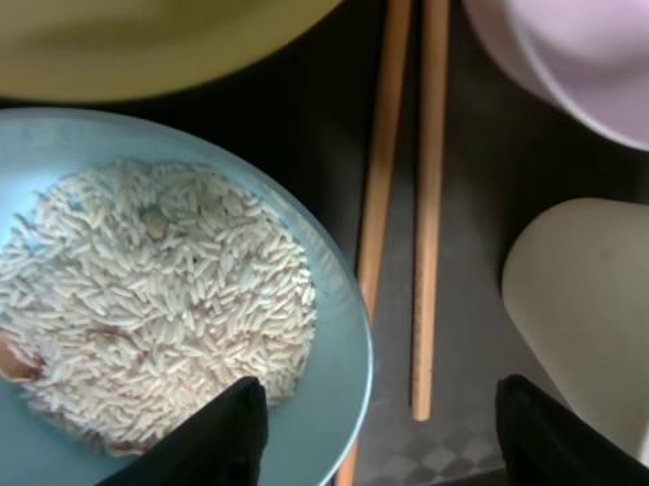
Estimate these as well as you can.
Prompt: Please check if the fingers are aligned to the pale yellow plate at (39, 49) within 2 inches. Yes or no?
Response: no

Prompt: Quick check: fingertips to the pale yellow plate at (39, 49), along the approach axis, how far? (in inches) Digits only.
Response: 1.7

